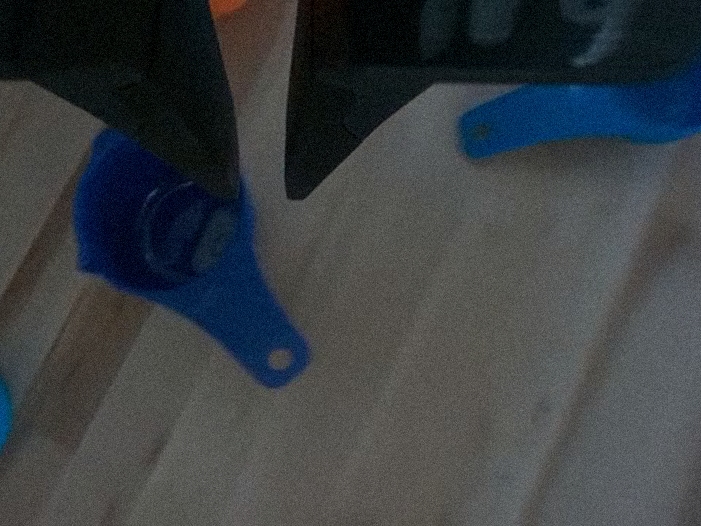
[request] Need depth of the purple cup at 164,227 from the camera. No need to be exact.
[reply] Close to 26 centimeters.
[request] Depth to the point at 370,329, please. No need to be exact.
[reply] Looks like 26 centimeters.
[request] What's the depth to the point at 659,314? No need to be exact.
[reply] The depth is 26 centimeters.
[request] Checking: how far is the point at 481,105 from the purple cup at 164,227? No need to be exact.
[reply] Straight line: 19 centimeters.
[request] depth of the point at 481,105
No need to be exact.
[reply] It's roughly 27 centimeters from the lens.
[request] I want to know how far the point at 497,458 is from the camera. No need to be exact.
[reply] That's 25 centimeters.
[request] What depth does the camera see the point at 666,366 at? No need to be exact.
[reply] Maybe 26 centimeters.
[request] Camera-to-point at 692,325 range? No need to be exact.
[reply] Around 26 centimeters.
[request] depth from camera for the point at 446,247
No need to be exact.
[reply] Roughly 27 centimeters.
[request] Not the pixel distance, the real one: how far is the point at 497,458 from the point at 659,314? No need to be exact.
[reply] About 11 centimeters apart.
